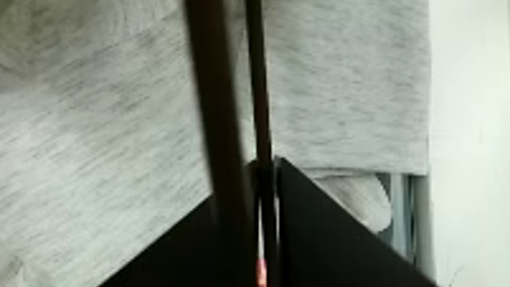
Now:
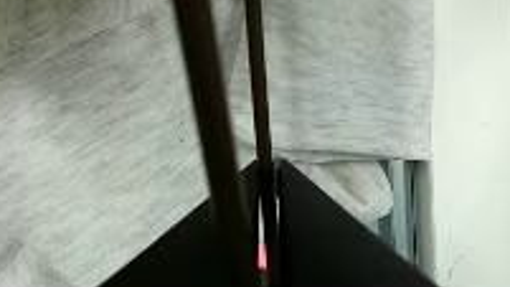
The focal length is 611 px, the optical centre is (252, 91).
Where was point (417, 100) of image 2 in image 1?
[414, 115]
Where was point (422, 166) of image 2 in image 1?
[420, 181]
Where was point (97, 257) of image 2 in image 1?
[97, 275]
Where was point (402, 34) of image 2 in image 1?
[398, 50]
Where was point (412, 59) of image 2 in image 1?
[409, 75]
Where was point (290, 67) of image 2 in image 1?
[288, 86]
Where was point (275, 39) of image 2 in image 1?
[273, 59]
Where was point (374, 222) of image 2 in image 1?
hidden
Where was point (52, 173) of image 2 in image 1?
[52, 192]
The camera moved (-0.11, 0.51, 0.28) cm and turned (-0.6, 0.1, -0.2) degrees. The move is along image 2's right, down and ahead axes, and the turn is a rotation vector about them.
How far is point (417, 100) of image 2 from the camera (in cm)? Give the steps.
Match in image 1: (414, 115)
Lens distortion: small
Without the rotation = (414, 115) rotated by (0.6, -0.1, 0.2) degrees = (413, 109)
Parallax in y = 109 - 100 = 9 px, too small to triangulate
Depth ≈ 30.3 cm
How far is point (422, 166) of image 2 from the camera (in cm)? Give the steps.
Match in image 1: (420, 181)
Lens distortion: small
Without the rotation = (420, 181) rotated by (0.6, -0.1, 0.2) degrees = (418, 175)
Parallax in y = 175 - 166 = 9 px, too small to triangulate
Depth ≈ 32.8 cm
